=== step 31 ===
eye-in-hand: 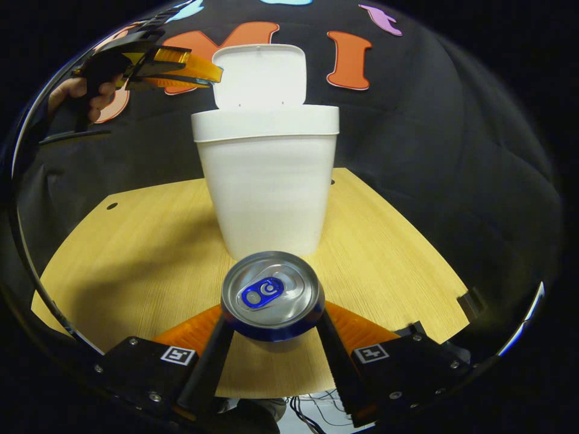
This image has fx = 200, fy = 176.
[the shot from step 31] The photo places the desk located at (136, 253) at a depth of 26.1cm.
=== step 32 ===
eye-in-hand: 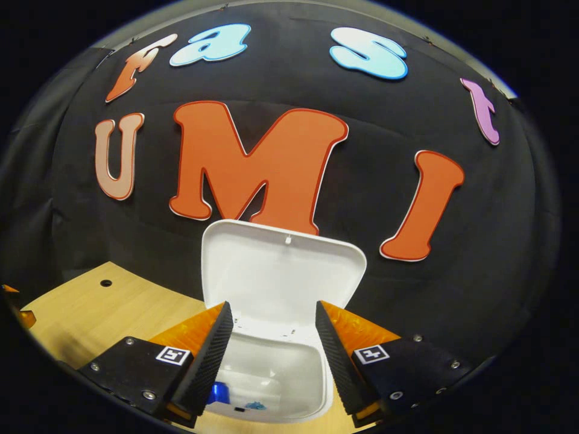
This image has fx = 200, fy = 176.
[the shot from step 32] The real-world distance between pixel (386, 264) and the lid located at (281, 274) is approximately 32.2cm.
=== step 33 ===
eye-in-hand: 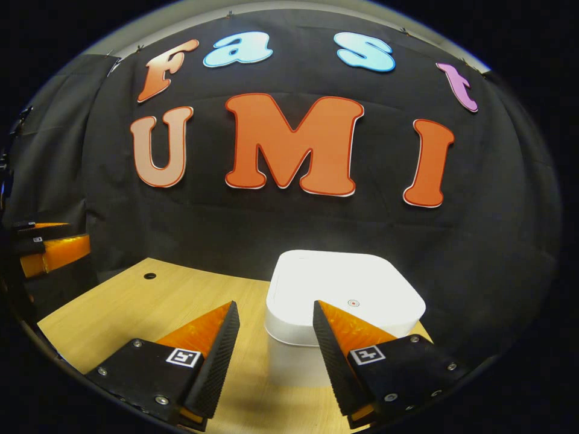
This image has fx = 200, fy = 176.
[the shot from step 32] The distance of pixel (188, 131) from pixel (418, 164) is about 45.8cm.
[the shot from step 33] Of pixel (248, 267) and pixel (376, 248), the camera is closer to pixel (376, 248).
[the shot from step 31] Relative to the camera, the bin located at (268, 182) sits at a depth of 20.3cm.
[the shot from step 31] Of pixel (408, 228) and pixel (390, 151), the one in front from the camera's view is pixel (408, 228).
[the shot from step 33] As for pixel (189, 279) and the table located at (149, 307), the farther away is pixel (189, 279).
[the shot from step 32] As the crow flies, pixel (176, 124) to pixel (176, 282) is 52.7cm.
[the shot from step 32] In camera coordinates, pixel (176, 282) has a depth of 51.7cm.
